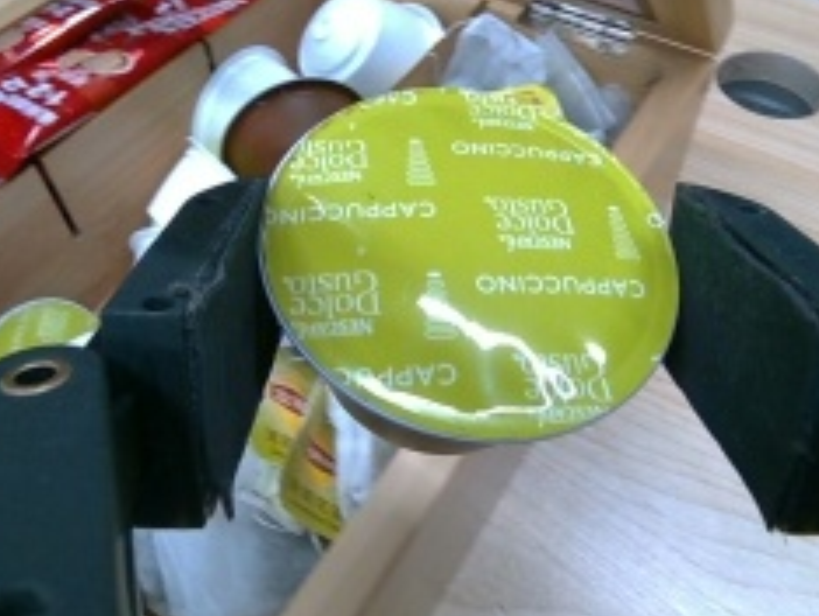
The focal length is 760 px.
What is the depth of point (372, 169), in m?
0.09
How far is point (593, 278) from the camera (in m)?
0.08
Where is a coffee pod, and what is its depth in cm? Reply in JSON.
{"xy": [369, 33], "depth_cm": 25.2}
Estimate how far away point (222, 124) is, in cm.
25.5
